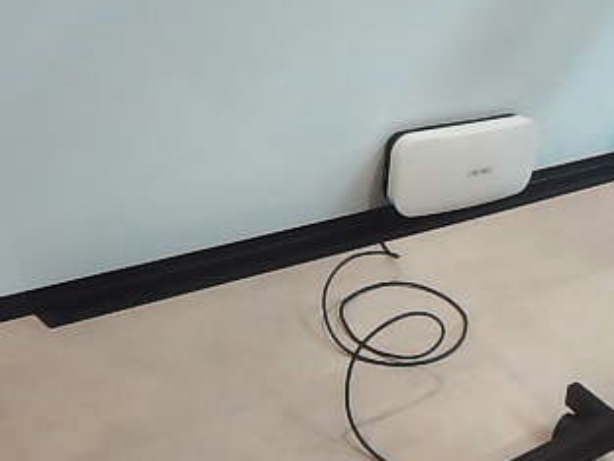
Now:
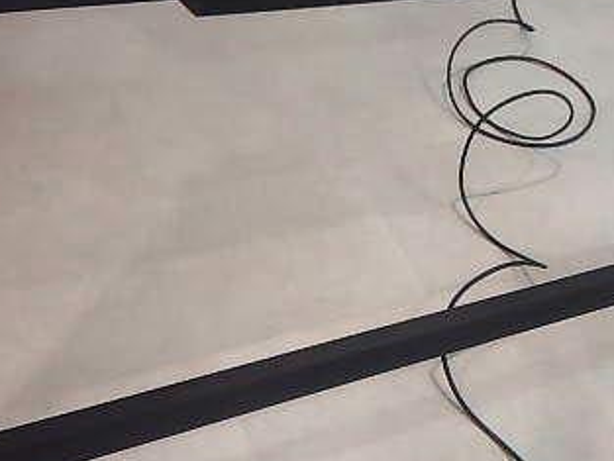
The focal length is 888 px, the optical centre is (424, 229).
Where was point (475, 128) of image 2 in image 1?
[355, 356]
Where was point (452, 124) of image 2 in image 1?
[333, 356]
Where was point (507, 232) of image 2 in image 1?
[399, 453]
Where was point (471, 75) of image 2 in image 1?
[347, 307]
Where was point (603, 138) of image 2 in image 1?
[477, 345]
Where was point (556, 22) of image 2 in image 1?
[418, 246]
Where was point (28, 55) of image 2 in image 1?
out of view
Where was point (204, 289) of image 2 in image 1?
out of view
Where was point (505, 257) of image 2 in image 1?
out of view
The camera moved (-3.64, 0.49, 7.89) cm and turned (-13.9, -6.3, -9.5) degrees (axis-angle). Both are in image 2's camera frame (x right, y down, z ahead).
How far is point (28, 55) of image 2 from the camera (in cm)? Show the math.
Same point in image 1: out of view, so can't triangulate
Depth by eye: about 150.5 cm
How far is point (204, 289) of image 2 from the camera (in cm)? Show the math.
Same point in image 1: out of view, so can't triangulate
Depth by eye: about 119.2 cm
